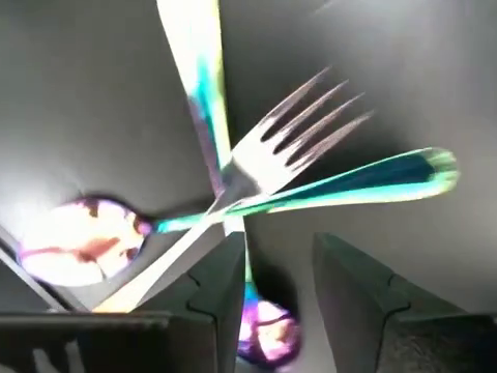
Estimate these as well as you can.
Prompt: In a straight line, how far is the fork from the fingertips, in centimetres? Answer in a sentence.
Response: From the end effector fingertips to the fork it is 5.5 centimetres.

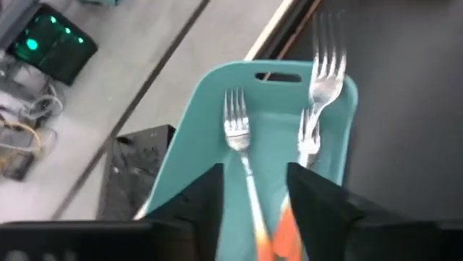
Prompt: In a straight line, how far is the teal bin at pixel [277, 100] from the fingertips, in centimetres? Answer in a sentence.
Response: From the end effector fingertips to the teal bin it is 15.4 centimetres.

